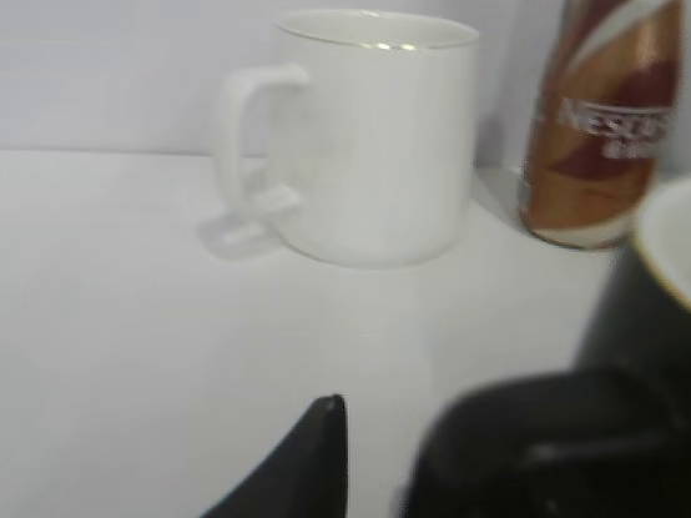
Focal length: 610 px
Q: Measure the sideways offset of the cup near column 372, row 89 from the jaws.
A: left by 0.5 in
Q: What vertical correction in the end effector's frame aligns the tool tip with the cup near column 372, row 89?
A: up by 2.4 in
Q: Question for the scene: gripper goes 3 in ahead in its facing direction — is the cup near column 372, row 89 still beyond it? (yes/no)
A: yes
